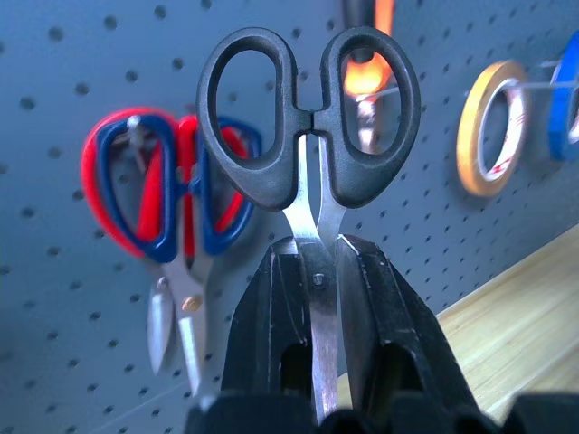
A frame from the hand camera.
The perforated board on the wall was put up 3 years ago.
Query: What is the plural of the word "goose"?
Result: The plural of "goose" is "geese".
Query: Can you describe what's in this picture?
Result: A black gripper is holding a pair of dark-handled scissors in front of a pegboard where more scissors, rolls of tape and an orange and black tool are hanging.
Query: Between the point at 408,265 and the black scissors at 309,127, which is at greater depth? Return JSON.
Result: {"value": "point at 408,265"}
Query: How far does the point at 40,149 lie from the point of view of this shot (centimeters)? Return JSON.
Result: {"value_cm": 17.3}
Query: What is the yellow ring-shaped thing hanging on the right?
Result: It's a roll of yellow tape.
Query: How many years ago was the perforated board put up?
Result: 3 years ago
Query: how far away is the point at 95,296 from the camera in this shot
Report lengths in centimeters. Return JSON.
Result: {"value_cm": 21.1}
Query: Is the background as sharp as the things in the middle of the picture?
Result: No, the background is somewhat blurry compared with the middle.
